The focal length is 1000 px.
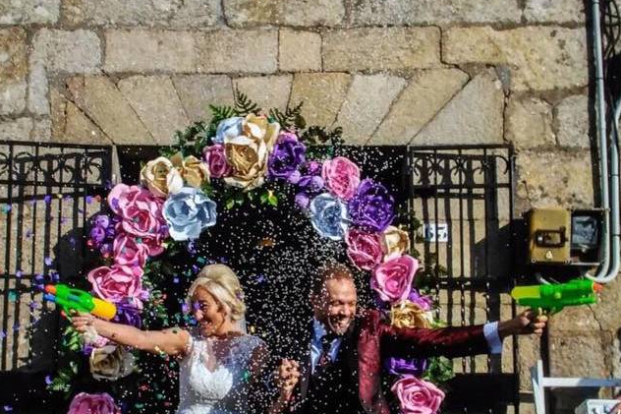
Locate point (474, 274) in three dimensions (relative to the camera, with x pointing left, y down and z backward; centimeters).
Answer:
(-78, 32, -479)

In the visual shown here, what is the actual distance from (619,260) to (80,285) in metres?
2.56

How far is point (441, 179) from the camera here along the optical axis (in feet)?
16.0

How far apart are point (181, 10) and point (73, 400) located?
6.40 ft

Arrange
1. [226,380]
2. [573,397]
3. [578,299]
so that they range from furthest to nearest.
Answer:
[573,397] > [226,380] > [578,299]

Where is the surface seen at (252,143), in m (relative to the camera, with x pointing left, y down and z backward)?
(0.26, -0.28, -4.44)

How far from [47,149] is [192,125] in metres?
0.72

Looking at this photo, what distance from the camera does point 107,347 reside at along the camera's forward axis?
430cm

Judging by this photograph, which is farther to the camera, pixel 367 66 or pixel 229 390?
pixel 367 66

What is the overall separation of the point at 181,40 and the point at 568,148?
1966 millimetres

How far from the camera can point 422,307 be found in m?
4.49

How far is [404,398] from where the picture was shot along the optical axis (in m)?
4.34

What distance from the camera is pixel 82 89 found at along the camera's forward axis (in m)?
4.86

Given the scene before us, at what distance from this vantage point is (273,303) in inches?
188

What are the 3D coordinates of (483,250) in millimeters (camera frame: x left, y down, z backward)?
(-827, 206, -4817)

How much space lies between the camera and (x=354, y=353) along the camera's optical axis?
12.1 feet

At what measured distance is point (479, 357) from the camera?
15.6 ft

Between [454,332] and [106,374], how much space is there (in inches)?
62.0

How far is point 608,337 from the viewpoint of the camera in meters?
4.77

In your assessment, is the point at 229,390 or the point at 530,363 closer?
the point at 229,390

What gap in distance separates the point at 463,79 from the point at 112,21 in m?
1.75

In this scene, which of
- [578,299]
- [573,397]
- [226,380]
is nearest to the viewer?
[578,299]
